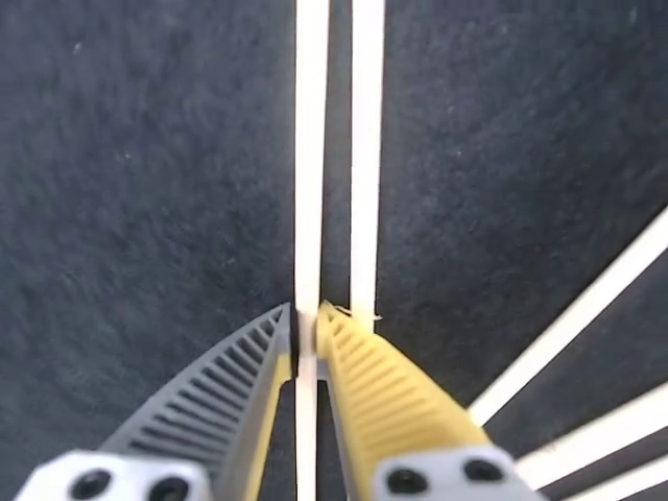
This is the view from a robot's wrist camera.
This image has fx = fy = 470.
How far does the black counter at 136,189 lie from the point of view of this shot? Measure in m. Close to 0.100 metres.
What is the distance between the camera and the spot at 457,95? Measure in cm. That's 9.1 centimetres.
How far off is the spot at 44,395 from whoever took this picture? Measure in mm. Its depth is about 124 millimetres.
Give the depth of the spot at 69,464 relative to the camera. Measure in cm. Somewhere near 7.2 centimetres.
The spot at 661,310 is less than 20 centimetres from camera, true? yes
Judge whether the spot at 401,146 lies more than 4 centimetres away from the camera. yes
